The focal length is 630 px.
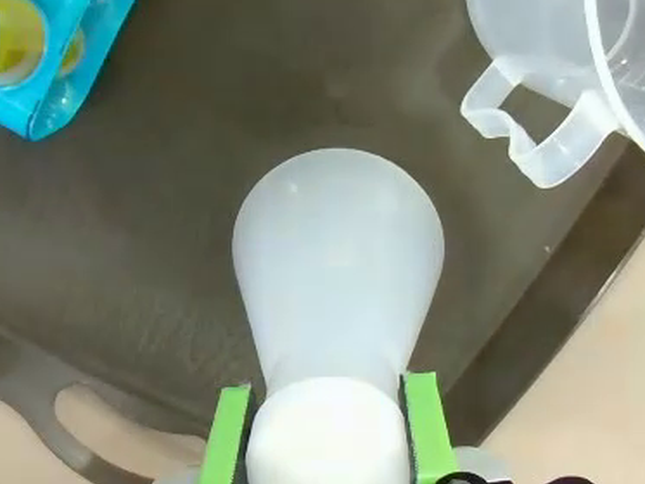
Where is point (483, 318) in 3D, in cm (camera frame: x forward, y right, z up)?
(28.8, 7.6, -3.6)

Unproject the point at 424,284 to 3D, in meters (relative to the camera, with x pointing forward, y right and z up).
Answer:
(0.199, 0.033, -0.013)

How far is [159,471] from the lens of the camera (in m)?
0.306

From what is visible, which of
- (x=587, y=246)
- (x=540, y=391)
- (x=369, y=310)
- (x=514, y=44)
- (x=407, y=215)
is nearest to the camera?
(x=369, y=310)

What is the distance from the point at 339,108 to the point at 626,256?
0.137m

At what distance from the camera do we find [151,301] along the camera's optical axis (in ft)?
0.901

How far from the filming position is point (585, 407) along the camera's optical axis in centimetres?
32.1

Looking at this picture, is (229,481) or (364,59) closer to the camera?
(229,481)

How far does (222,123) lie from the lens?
0.807 feet

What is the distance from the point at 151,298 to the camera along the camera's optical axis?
27.4 cm

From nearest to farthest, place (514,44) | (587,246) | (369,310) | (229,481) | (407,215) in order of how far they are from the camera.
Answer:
(229,481) < (369,310) < (514,44) < (407,215) < (587,246)

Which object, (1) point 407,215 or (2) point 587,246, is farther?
(2) point 587,246

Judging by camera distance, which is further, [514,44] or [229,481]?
[514,44]

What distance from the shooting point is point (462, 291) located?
0.282m

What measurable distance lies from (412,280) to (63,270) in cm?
16.3

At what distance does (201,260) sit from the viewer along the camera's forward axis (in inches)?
10.56

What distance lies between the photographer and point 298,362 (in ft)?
0.470

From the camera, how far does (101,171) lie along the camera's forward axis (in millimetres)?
250

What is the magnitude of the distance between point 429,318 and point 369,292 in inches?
4.90

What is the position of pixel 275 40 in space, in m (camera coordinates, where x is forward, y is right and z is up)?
(0.235, -0.017, 0.078)

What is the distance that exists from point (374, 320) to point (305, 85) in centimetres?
11.8

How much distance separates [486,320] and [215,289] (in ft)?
0.416

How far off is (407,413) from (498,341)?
16.7cm
